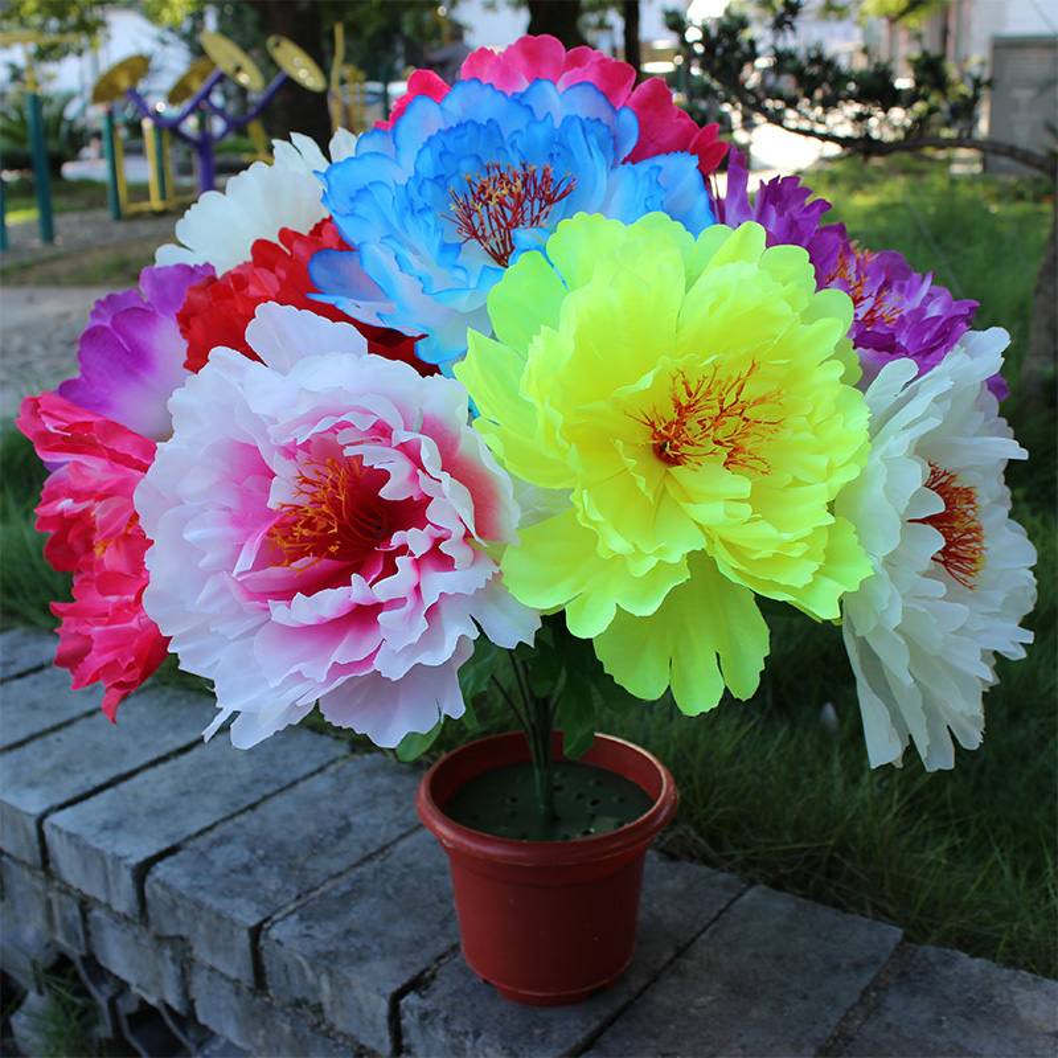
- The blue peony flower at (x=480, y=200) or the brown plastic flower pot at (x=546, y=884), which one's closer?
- Should be the blue peony flower.
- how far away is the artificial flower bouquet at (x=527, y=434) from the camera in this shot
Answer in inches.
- It's 24.8 inches away.
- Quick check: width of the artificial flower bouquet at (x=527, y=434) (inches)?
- 15.2 inches
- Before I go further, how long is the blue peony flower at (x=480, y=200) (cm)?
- About 16.9 centimeters, I think.
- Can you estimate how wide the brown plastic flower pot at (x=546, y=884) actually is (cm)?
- I'd say 11.1 centimeters.
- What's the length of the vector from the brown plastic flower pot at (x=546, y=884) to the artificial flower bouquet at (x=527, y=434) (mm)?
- Approximately 402 millimeters.
